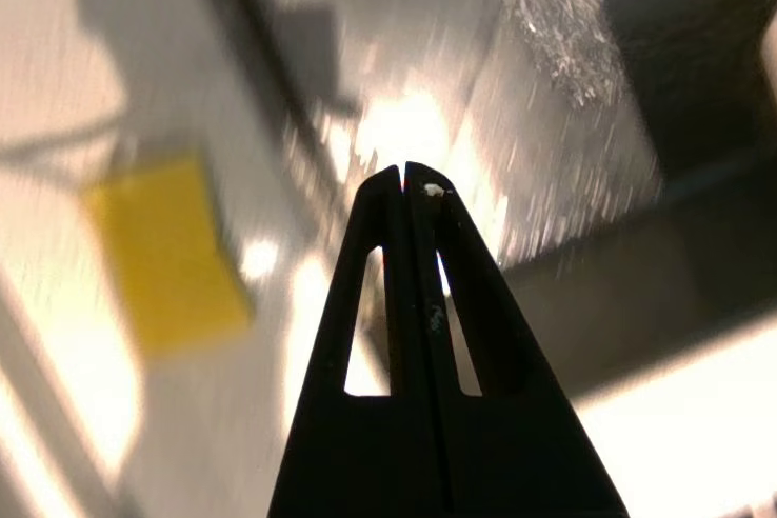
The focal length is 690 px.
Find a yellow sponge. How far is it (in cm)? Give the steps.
Position in the image: (148, 205)
Endpoints: (138, 169), (198, 342)
Apparent size = √((198 − 138)² + (342 − 169)²) = 183 px
Physical size ≈ 9.0 cm
Depth = focal length × physical size / apparent size = 690 × 9.0 / 183 = 33.9 cm
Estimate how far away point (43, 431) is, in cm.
33.4
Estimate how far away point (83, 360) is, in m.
0.35
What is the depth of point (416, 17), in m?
0.57
